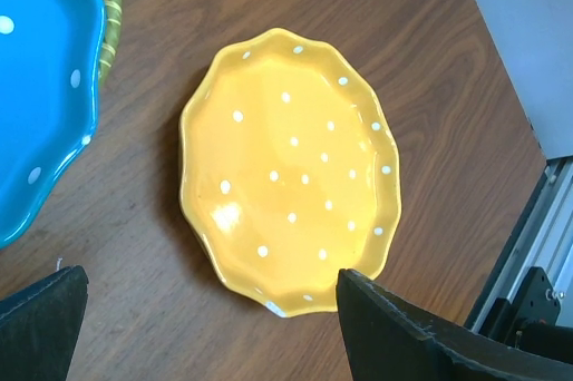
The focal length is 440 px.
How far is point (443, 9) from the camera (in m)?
0.45
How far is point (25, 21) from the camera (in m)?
0.18
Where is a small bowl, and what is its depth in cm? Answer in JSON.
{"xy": [290, 191], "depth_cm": 30.5}
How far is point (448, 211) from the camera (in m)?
0.42
